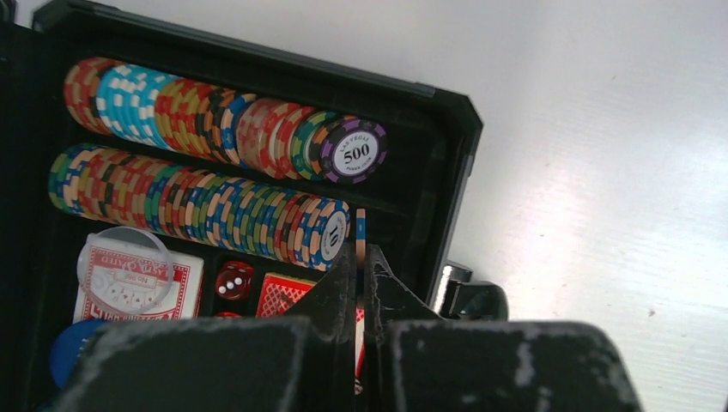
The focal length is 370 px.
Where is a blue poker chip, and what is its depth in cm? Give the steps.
Pixel: (67, 348)
Edge pixels: (51, 376), (87, 320)
Apparent size = √((87 − 51)² + (376 − 320)²) = 67 px
Physical size ≈ 3.8 cm
Depth = focal length × physical size ÷ apparent size = 370 × 3.8 ÷ 67 = 21.0 cm
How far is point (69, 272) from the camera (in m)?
0.200
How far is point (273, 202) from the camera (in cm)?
18.8
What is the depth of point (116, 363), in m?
0.032
